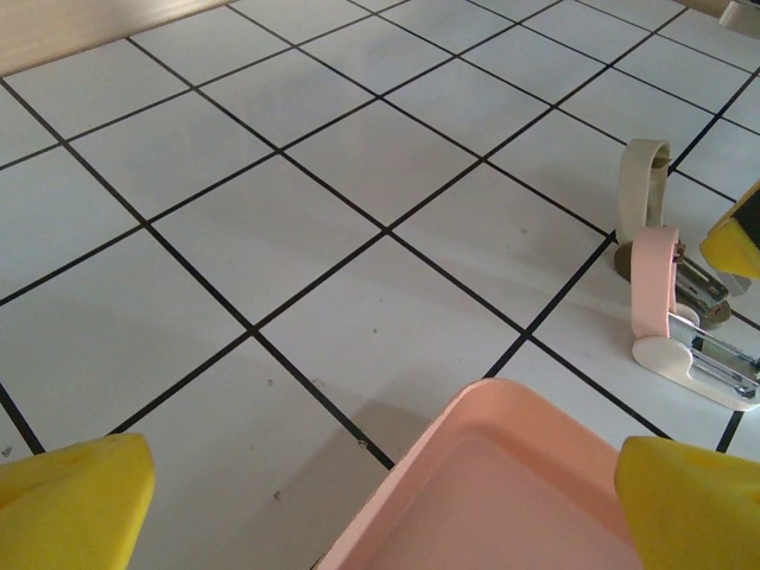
[request] Is the cream arched plastic cap at x=641, y=189 positioned to the left or right of the gripper in this frame?
[reply] right
[request] Would moving the gripper 0.08 meters in its pointing direction leave it still before the cream arched plastic cap at x=641, y=189? Reply YES or NO.
[reply] YES
[request] Robot, how far up or down in your own frame do you need to shift to line up with the cream arched plastic cap at x=641, y=189?
[reply] It's 0.011 meters up.
